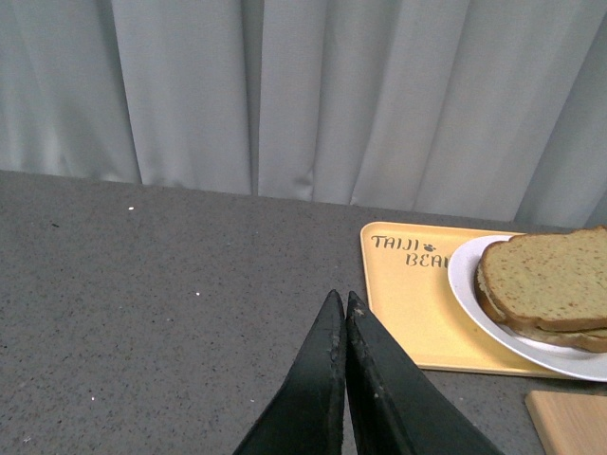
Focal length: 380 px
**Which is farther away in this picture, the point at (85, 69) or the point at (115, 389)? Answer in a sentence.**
Between the point at (115, 389) and the point at (85, 69), the one that lies farther from the camera is the point at (85, 69).

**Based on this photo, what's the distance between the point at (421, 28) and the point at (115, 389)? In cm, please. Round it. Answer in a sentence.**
Measured point to point, the point at (421, 28) and the point at (115, 389) are 48 cm apart.

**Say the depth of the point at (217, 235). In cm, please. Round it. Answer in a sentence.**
The camera depth at the point at (217, 235) is 51 cm.

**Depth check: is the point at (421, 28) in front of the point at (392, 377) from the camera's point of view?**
nope

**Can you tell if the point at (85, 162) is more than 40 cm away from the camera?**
yep

